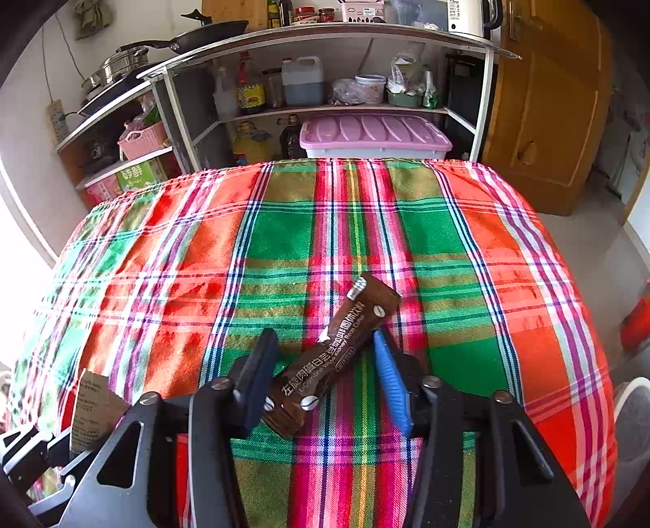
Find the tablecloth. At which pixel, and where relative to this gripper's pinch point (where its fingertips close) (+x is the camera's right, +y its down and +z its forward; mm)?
(466, 252), offset (97, -51, 22)

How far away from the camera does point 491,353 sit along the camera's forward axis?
4.21 inches

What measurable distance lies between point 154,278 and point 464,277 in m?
0.215

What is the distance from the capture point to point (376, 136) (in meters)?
0.746

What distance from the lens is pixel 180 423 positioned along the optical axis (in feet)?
0.203

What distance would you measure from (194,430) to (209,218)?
0.173m

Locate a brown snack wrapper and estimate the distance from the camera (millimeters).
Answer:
(333, 358), 110 millimeters

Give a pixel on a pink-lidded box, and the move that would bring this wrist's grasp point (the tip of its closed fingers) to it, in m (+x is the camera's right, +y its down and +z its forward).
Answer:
(374, 132), offset (0.179, -0.532, 0.639)

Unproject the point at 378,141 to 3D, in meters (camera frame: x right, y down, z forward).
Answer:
(0.180, -0.426, 0.717)

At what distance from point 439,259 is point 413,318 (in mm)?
49

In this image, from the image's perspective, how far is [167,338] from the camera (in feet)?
0.416

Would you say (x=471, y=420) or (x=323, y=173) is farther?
(x=323, y=173)

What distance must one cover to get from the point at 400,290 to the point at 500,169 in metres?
1.074

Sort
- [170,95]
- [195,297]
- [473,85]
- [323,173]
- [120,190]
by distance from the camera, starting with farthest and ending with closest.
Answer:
1. [120,190]
2. [473,85]
3. [170,95]
4. [323,173]
5. [195,297]

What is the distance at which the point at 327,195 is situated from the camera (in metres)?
0.197

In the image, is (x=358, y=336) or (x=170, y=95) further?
(x=170, y=95)

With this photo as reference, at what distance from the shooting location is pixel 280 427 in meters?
0.094

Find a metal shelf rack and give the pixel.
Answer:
(325, 36)

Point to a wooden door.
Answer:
(548, 101)

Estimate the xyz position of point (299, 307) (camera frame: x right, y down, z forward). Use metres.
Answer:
(-0.013, 0.019, 0.137)

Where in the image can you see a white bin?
(633,426)

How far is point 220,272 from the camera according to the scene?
155 mm

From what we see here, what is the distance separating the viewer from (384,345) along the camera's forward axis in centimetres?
10.0
